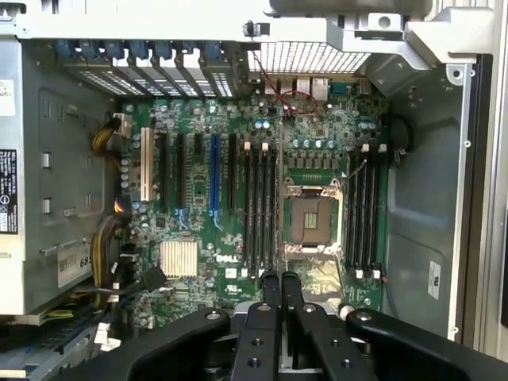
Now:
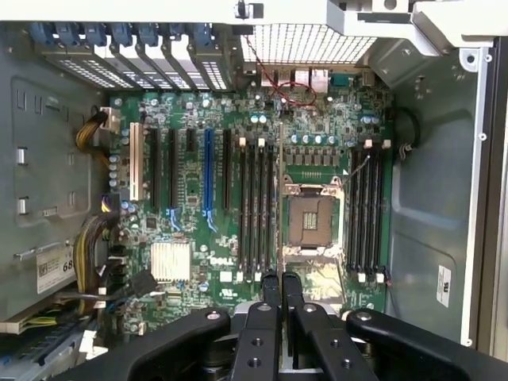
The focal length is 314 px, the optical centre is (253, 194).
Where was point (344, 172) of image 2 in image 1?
[343, 175]
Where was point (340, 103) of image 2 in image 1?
[338, 110]
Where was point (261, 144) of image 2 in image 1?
[265, 148]
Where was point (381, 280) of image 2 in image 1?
[377, 276]
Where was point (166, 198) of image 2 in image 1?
[174, 198]
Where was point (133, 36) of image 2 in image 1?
[149, 50]
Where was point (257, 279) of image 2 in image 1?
[260, 276]
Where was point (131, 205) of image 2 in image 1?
[141, 205]
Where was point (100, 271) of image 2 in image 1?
[112, 268]
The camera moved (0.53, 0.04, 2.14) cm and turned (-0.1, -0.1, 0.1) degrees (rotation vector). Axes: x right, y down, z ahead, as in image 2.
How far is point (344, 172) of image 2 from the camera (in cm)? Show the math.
Match in image 1: (343, 175)
Lens distortion: small
Without the rotation = (343, 175) rotated by (0.1, 0.1, -0.1) degrees = (344, 174)
Shift in y = 174 - 172 = 2 px, too small to triangulate
Depth ~ 35.4 cm
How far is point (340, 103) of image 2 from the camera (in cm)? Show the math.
Match in image 1: (338, 110)
Lens distortion: small
Without the rotation = (338, 110) rotated by (0.1, 0.1, -0.1) degrees = (338, 109)
Shift in y = 109 - 103 = 6 px, too small to triangulate
Depth ~ 35.0 cm
